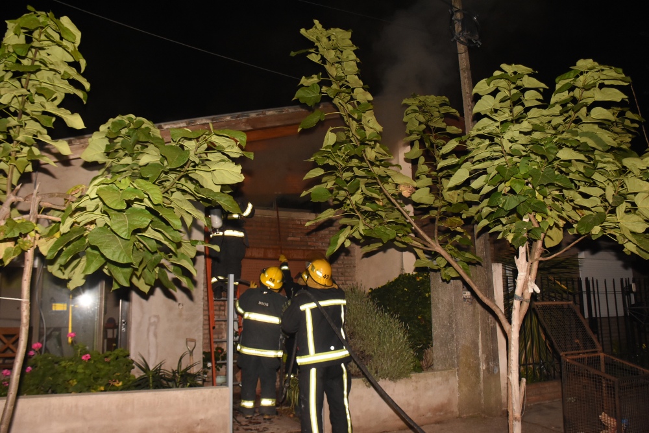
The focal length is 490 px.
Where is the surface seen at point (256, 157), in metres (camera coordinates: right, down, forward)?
(-1.02, -0.88, 7.37)

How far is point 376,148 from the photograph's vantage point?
4.03 meters

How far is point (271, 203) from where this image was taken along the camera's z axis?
970 cm

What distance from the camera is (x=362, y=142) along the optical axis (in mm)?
3885

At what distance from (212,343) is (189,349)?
1.42ft

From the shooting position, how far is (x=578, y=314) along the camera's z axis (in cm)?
520

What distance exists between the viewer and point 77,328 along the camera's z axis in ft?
21.8

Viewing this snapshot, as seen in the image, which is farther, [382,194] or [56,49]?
[382,194]

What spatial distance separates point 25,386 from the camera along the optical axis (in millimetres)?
5203

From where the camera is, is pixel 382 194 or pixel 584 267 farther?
pixel 584 267

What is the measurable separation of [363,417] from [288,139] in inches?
153

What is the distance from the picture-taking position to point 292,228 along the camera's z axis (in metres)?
9.78

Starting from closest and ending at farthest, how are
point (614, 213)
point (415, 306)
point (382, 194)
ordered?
point (614, 213), point (382, 194), point (415, 306)

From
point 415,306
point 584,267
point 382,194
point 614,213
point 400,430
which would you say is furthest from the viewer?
point 584,267

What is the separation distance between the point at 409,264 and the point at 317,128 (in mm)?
2928

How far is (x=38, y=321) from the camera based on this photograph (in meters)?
6.36

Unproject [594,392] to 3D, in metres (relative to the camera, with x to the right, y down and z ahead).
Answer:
(2.49, 1.62, 4.54)

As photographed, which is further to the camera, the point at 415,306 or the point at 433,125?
the point at 415,306

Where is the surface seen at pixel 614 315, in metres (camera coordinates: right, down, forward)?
(6.17, 2.10, 10.48)

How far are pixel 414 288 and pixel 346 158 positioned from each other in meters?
4.27

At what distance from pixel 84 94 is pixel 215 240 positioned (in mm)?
4564

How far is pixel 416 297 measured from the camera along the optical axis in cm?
752

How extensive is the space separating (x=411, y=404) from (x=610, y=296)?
7196mm
